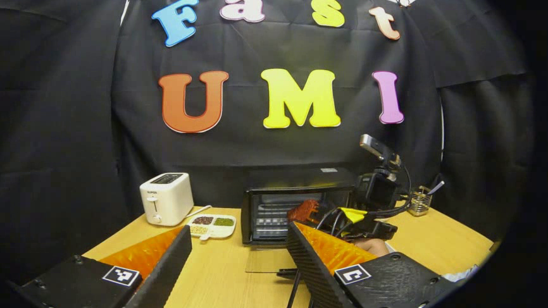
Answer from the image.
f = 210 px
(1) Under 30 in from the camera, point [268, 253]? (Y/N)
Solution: Y
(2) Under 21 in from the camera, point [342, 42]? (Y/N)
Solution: N
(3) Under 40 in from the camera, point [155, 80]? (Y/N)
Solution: Y
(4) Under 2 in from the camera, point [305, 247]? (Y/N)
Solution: N
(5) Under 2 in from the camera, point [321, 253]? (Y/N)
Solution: N
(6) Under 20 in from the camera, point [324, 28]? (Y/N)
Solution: N
